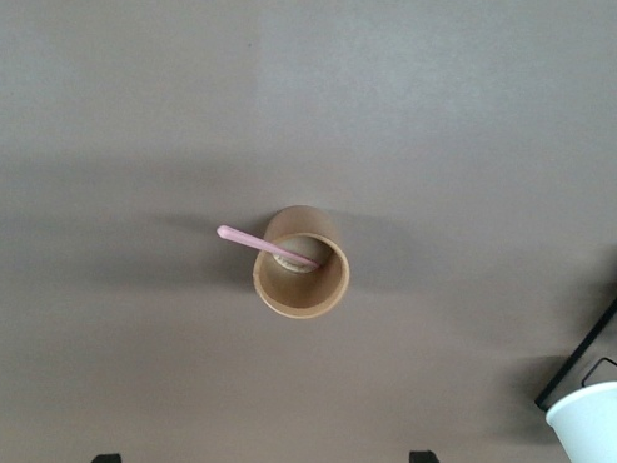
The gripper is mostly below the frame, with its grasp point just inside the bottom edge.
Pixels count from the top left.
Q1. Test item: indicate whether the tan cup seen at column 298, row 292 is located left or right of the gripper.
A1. right

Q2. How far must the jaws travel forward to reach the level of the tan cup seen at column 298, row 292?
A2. ~0.326 m

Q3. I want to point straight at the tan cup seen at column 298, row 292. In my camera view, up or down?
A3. up

